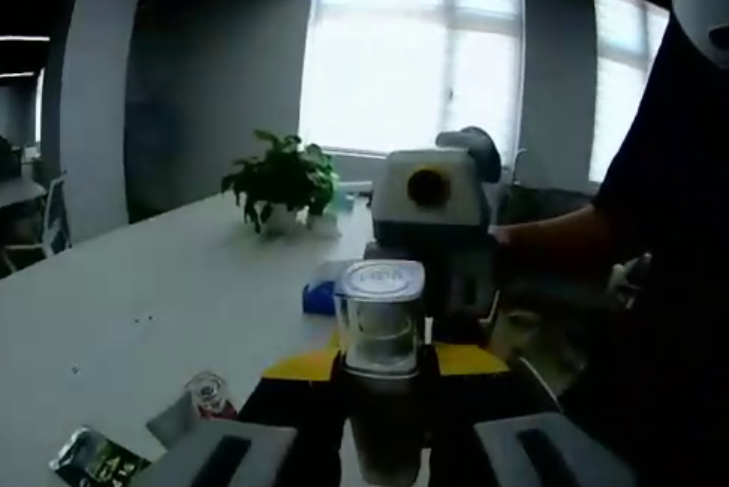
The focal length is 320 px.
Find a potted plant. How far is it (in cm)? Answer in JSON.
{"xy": [292, 179], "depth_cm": 102.3}
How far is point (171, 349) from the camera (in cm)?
44.7
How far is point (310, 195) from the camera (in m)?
1.04
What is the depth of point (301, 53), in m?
2.43
